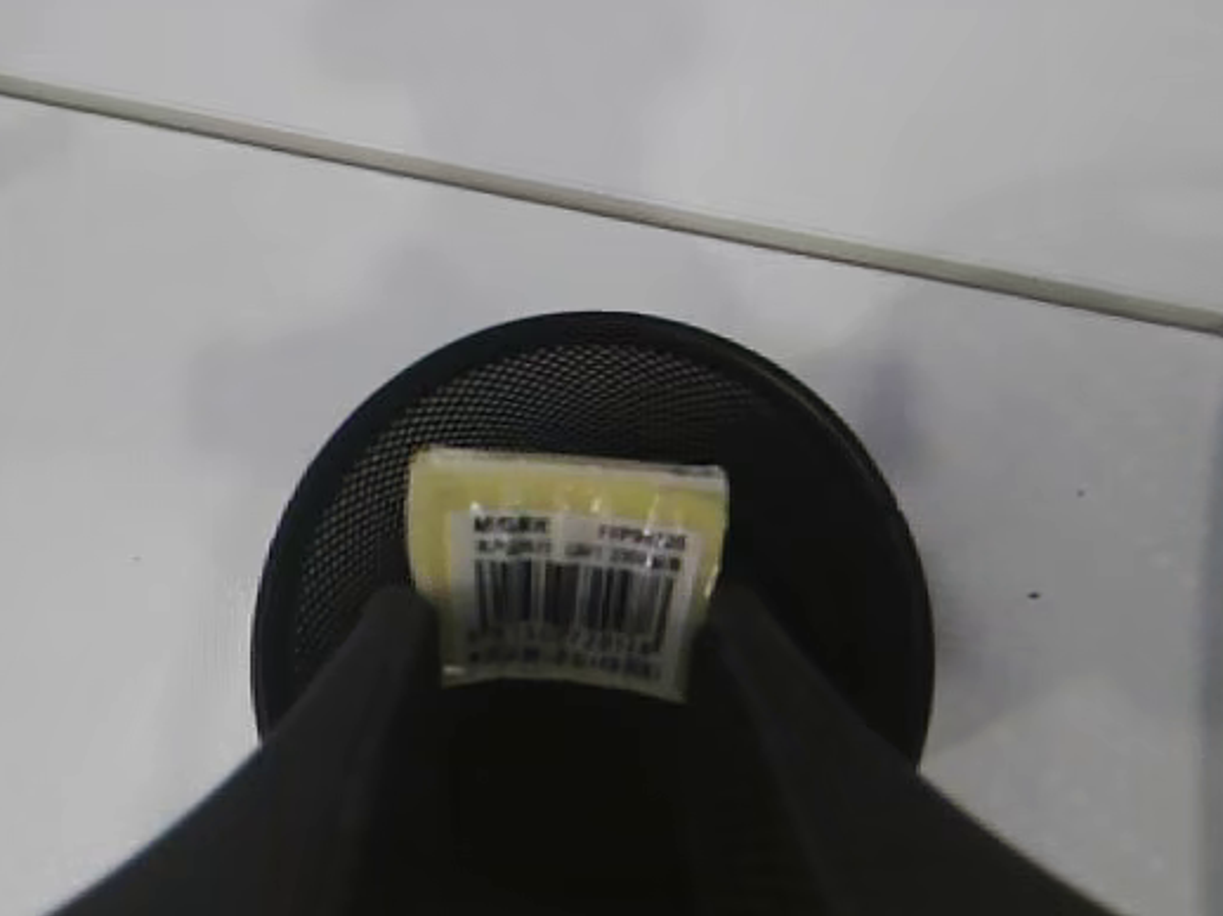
Looking at the picture, what's the actual width of the eraser at column 567, row 567? A rough figure will do.
3 centimeters
Say the depth of the eraser at column 567, row 567. A rough figure will do.
11 centimeters
